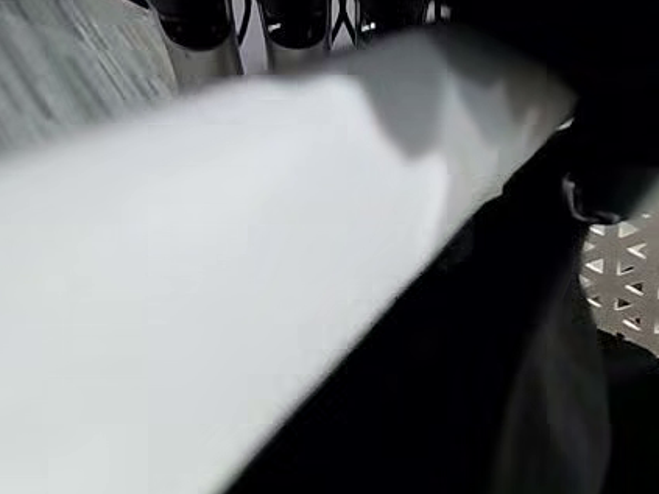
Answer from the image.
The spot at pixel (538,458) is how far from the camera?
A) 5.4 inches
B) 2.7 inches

B

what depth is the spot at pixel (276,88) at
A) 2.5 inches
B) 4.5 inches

A

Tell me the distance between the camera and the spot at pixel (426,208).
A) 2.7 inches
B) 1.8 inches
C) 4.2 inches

A

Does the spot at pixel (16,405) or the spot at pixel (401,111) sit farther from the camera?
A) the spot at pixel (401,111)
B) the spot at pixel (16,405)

A

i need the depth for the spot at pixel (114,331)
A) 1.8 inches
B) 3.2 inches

A

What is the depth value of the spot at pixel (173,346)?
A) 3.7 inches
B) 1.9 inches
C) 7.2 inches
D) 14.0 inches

B

